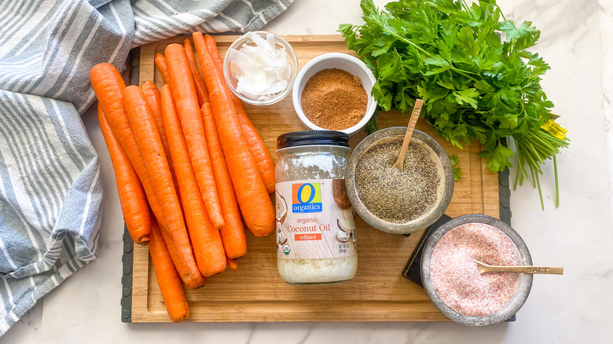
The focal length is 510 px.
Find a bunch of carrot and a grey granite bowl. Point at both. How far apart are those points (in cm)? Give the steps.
Bunch of carrot: pixel (186, 166), depth ≈ 47.9 cm
Grey granite bowl: pixel (518, 291), depth ≈ 43.2 cm
Difference in the image plane ≈ 31.0 cm
Depth difference = 47.9 - 43.2 = 4.7 cm
Straight-line distance = √(difference in the image plane² + depth difference²) = √(31.0² + 4.7²) = 31.4 cm
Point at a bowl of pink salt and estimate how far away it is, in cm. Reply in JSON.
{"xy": [465, 275], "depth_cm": 43.2}
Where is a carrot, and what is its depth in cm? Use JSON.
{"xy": [127, 141], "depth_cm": 48.4}
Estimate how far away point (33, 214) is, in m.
0.496
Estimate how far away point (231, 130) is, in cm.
47.7
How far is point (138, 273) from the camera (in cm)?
49.7
